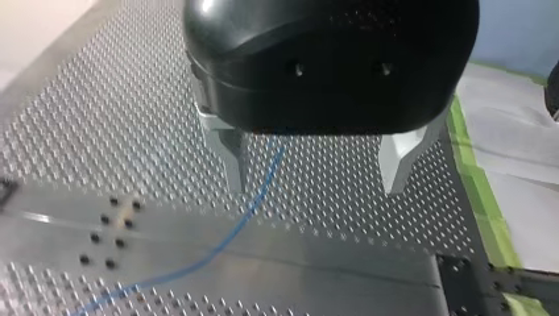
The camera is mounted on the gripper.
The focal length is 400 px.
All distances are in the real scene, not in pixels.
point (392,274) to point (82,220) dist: 16.0 in
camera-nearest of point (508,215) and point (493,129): Point (508,215)
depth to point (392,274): 20.9 in
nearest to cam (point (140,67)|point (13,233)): Point (13,233)
